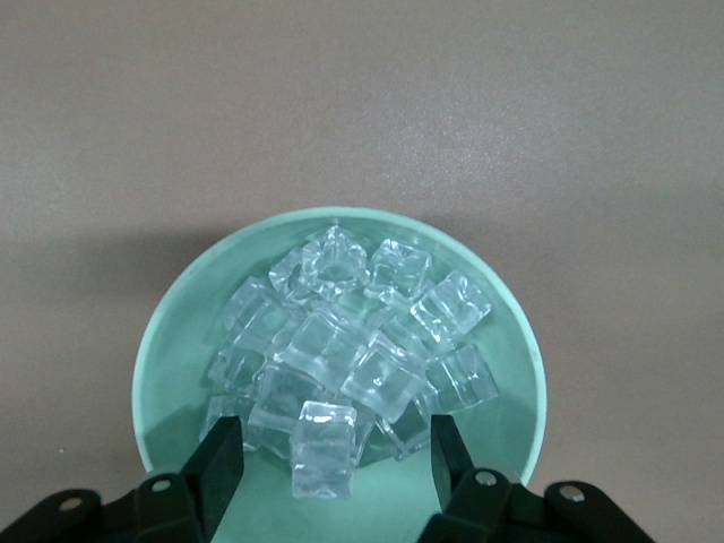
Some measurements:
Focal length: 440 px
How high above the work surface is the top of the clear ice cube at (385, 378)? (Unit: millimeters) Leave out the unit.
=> 29
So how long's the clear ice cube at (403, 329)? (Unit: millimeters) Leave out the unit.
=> 21
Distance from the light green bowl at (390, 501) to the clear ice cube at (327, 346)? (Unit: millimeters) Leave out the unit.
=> 65
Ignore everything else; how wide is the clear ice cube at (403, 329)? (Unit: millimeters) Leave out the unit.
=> 11
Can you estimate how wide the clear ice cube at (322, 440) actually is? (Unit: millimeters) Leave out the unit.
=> 23
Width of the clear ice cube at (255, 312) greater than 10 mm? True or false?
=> true
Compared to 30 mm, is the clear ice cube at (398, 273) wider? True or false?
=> false
